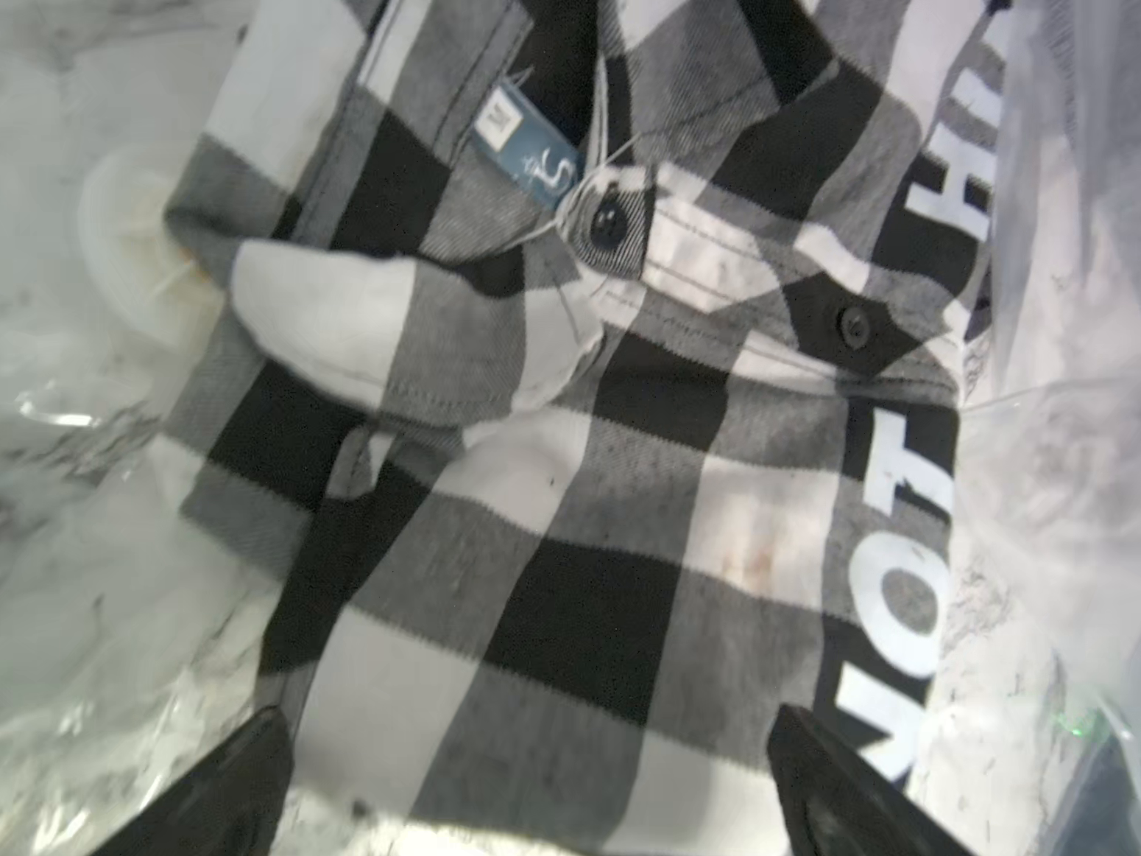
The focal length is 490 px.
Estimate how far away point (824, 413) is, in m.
0.146
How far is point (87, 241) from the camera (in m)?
0.135
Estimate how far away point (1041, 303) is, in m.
0.309
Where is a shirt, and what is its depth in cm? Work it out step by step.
Pixel: (578, 458)
Edges: (188, 382), (954, 444)
Span in pixels = sqrt((954 - 188)^2 + (444 - 382)^2) = 769 px
Real span: about 21.0 cm
Depth = focal length * real span / span in pixels = 490 * 21.0 / 769 = 13.4 cm
